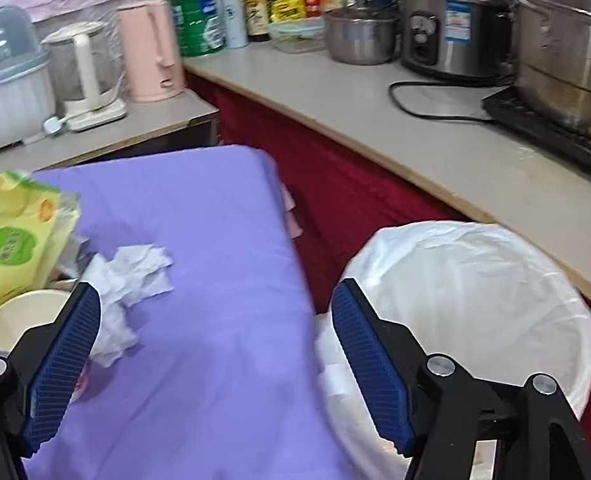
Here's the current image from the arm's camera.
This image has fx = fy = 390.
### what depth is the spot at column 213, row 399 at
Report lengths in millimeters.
Roughly 293 millimeters from the viewpoint.

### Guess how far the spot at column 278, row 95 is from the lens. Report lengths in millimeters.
About 699 millimeters from the camera.

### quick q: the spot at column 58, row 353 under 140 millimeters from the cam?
yes

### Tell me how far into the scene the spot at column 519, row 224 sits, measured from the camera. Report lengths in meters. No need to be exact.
It's 0.39 meters away.

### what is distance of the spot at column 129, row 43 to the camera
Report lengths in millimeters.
Depth: 778 millimeters.

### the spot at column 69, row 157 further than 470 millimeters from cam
yes

